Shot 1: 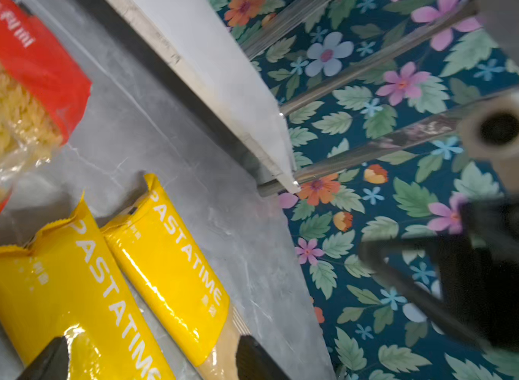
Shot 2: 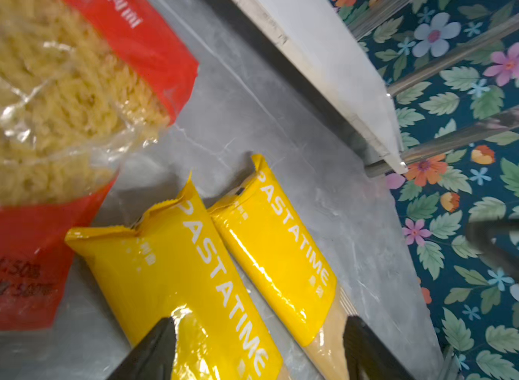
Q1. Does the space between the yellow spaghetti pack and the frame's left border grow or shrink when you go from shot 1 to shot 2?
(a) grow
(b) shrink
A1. a

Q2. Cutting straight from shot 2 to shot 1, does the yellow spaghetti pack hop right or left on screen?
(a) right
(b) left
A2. b

